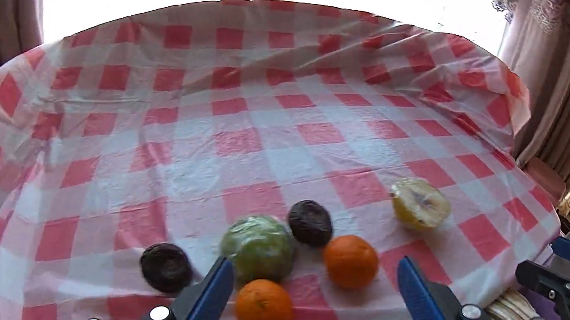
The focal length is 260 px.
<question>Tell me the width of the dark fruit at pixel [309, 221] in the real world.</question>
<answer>Probably around 0.038 m.</answer>
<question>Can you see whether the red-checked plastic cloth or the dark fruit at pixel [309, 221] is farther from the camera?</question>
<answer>Looks like the red-checked plastic cloth.</answer>
